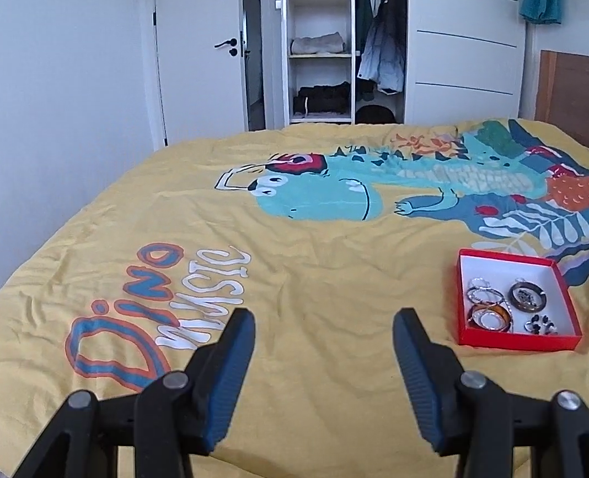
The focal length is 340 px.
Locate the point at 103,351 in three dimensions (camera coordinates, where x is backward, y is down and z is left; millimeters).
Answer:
(-436, 171, 292)

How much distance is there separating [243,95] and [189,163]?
1021 mm

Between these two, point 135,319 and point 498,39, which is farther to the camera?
point 498,39

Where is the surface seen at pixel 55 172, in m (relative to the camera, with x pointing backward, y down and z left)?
(-1.471, -0.342, 1.301)

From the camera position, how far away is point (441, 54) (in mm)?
1506

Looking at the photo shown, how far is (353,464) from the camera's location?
299 mm

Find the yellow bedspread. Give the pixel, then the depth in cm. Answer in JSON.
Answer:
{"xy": [330, 269], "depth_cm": 61.3}

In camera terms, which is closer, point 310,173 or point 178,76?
point 310,173

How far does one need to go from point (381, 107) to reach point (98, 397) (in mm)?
2199

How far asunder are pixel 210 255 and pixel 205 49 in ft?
6.044

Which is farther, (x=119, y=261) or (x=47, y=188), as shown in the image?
(x=47, y=188)

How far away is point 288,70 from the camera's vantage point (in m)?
1.655

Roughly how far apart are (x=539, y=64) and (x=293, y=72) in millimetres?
1415

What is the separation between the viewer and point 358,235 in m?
0.693

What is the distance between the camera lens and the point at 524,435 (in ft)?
0.193

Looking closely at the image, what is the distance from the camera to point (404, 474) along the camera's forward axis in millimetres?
282

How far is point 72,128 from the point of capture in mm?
1566

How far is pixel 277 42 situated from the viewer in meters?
1.695
